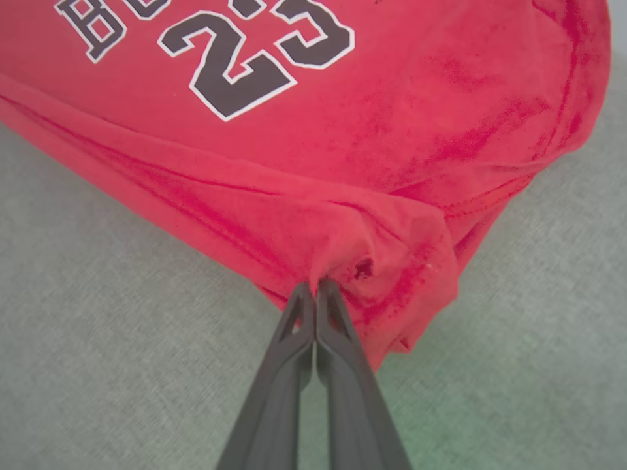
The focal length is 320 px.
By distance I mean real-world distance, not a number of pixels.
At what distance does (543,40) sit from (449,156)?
0.261 ft

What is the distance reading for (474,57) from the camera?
0.489 feet

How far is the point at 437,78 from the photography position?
149mm

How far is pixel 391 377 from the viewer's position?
0.126m

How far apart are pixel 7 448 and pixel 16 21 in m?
0.227

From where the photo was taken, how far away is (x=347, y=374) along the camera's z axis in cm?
6.7

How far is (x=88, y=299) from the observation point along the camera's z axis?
0.142 meters

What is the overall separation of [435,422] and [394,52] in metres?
0.164

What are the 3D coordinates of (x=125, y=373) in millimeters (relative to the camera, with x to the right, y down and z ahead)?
(-79, 58, 133)

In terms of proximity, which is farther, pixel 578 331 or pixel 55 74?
pixel 55 74

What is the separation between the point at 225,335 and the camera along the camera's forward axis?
0.436ft

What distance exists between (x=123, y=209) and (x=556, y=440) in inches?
8.09

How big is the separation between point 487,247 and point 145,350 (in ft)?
0.503

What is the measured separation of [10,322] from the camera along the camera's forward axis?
144 millimetres

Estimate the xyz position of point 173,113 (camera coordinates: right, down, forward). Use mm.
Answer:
(-67, -58, 151)

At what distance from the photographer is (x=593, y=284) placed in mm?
137

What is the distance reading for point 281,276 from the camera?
0.401 feet

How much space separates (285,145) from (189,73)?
2.55 inches

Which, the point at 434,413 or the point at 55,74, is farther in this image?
the point at 55,74

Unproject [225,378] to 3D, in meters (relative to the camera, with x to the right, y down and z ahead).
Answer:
(-0.035, 0.058, 0.129)
